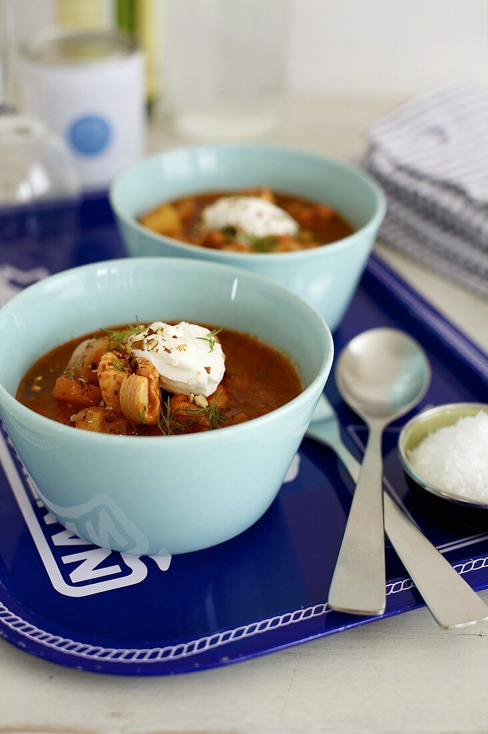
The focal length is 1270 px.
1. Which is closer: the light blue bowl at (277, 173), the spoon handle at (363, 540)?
the spoon handle
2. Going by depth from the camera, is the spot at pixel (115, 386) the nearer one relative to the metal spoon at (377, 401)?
yes
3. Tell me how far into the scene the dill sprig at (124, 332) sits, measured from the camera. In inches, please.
23 in
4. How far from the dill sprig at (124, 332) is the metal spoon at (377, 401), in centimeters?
14 cm
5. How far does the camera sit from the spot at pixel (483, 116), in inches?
32 in
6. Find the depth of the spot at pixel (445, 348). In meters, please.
0.68 m
